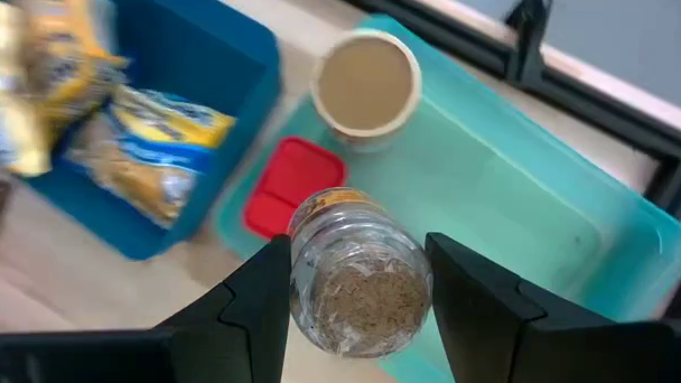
what is distance of the spot at pixel [539, 108] to the camera
Give it in centimetres. Say it as you would aloud.
thirty centimetres
How far are the spot at pixel [98, 59] and the spot at pixel [539, 108] from each other (centimetres)? Say it as you would aloud.
thirty-three centimetres
Depth reading at the spot at pixel [98, 59] (centimetres)? Say it as you would aloud.
twenty-five centimetres
Estimate how far from the lens the spot at pixel [292, 249] is. Give it in centimetres. Say it as you would aloud.
ten centimetres
What's the z-distance of the spot at pixel [476, 278] from the camera (centimetres)? Say it as you would aloud.
eight centimetres
Tell me the distance between the spot at pixel [89, 95] and the spot at pixel [470, 33]. Give it in centimetres. Say it as you would aloud.
thirty centimetres
